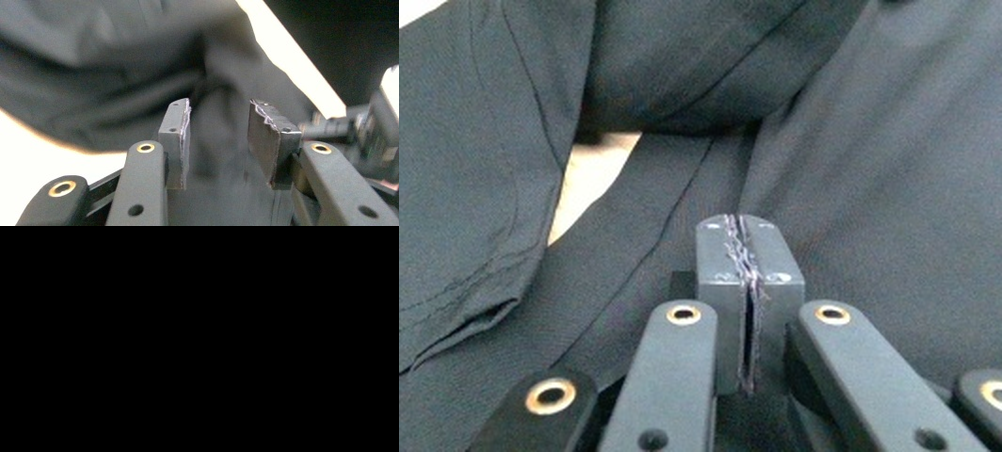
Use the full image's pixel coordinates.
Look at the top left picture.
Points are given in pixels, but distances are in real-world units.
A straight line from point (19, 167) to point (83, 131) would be 4.0 cm long.
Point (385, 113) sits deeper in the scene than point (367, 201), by 11.0 cm.
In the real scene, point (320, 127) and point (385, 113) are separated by 5.0 cm, point to point.
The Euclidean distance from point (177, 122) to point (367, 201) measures 6.3 cm.
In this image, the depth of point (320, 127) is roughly 19.9 cm.
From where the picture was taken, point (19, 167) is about 11.7 cm away.
